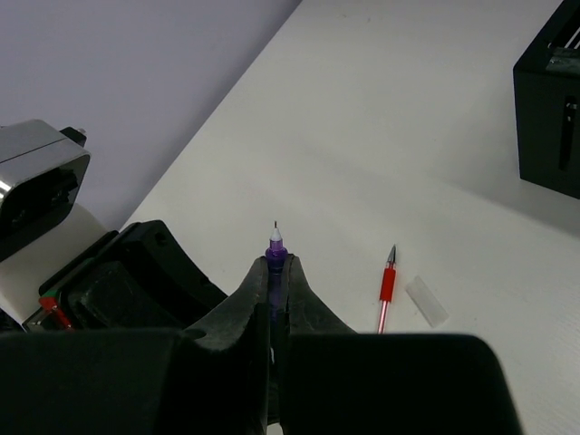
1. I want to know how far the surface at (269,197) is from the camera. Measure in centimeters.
45.1
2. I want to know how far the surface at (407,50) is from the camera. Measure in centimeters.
44.5
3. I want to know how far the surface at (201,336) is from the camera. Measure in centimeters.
7.1
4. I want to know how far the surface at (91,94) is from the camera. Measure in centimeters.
52.3
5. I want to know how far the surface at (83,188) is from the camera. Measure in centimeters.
57.4
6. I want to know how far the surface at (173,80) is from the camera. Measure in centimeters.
58.5
